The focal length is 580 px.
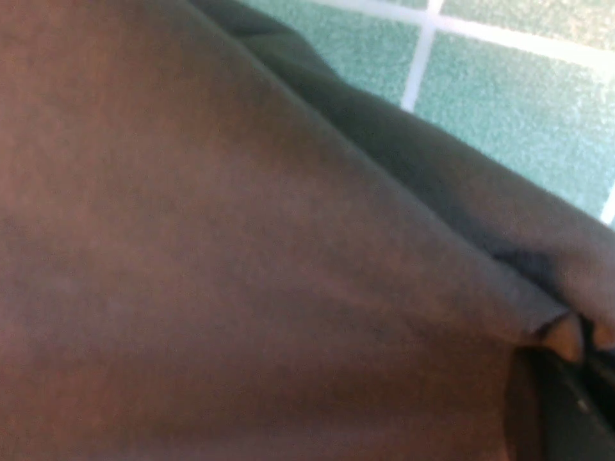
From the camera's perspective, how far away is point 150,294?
120 millimetres

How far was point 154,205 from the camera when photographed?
11.4 cm

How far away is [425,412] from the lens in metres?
0.122

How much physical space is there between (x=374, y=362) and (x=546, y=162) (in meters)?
0.054

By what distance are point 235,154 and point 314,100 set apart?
0.018m

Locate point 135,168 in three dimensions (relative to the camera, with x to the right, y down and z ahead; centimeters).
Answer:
(-3.2, -1.2, 11.2)

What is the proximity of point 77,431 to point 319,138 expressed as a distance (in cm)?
8.3

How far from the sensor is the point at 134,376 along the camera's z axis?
0.412 feet

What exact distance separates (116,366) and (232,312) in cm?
2.8

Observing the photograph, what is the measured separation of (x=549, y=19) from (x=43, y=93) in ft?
0.304

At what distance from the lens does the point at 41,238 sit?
0.386ft

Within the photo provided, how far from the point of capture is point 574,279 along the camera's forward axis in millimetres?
106

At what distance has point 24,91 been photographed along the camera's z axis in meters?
0.109

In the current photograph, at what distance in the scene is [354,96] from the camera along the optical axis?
0.110m

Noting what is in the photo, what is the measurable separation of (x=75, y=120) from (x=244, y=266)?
0.041 meters

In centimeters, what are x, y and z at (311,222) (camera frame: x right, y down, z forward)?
(0.1, -0.2, 11.2)

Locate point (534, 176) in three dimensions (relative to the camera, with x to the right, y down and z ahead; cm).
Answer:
(4.7, -1.1, 11.7)

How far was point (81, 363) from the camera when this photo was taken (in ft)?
0.412
